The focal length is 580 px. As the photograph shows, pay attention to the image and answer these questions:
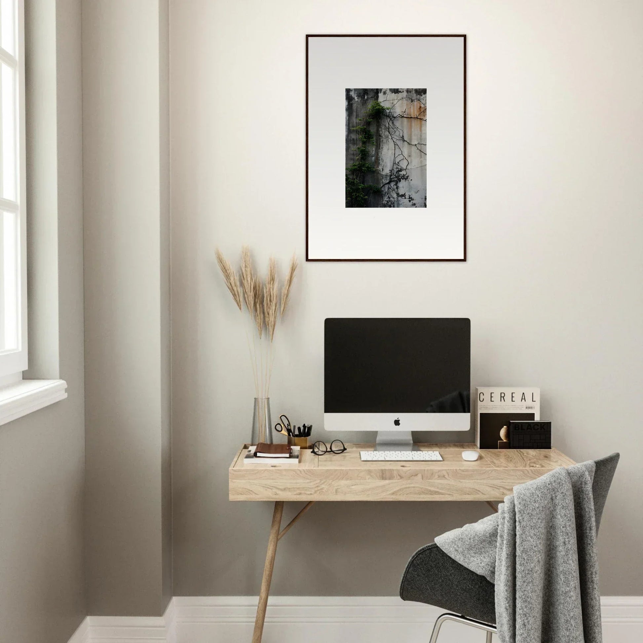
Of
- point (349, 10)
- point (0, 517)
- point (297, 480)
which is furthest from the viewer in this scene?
point (349, 10)

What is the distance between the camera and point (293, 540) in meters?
2.31

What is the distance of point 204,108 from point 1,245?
95cm

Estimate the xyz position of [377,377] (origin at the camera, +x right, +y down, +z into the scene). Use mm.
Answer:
(205, 205, 2107)

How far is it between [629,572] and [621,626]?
215 mm

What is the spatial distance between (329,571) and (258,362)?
0.88m

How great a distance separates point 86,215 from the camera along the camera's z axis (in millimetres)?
2098

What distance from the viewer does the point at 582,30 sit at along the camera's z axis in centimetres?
226

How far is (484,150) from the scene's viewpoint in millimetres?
2275

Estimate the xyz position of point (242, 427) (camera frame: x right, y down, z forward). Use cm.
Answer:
(-31, 42, 231)

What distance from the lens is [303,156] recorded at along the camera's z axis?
89.6 inches

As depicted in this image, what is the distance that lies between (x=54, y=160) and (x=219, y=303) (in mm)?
772

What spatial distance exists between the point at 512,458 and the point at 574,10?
1738 millimetres

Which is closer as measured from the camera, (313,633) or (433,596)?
(433,596)

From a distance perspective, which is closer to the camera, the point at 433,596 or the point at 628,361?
the point at 433,596

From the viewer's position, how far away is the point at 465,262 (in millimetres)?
2283

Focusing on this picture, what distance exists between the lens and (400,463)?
1977 mm

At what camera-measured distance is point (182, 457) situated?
7.55ft

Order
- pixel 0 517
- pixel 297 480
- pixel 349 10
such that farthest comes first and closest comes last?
pixel 349 10, pixel 297 480, pixel 0 517

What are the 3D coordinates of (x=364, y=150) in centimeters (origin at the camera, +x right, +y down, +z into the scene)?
(17, -67, 228)

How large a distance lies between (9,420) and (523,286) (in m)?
1.83

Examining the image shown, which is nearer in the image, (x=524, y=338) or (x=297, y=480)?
(x=297, y=480)

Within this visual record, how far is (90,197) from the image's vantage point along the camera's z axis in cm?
210
